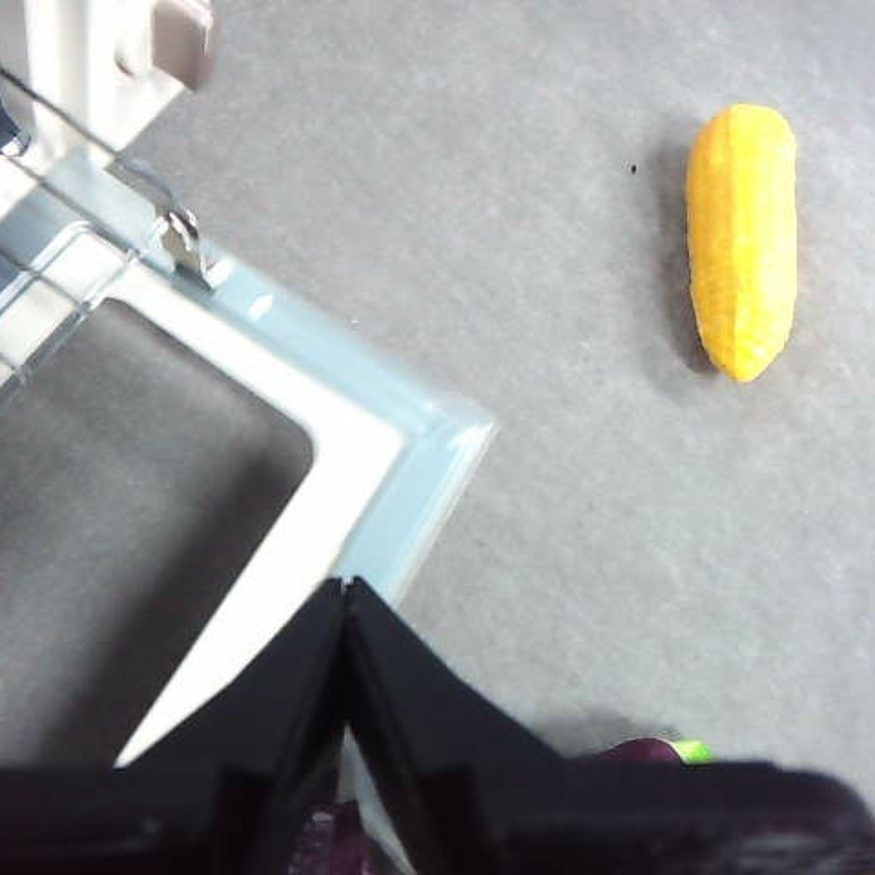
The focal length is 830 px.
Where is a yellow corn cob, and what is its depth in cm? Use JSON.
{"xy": [744, 239], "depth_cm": 34.9}
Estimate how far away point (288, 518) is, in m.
0.252
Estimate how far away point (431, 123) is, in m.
0.371
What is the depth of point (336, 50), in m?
0.370
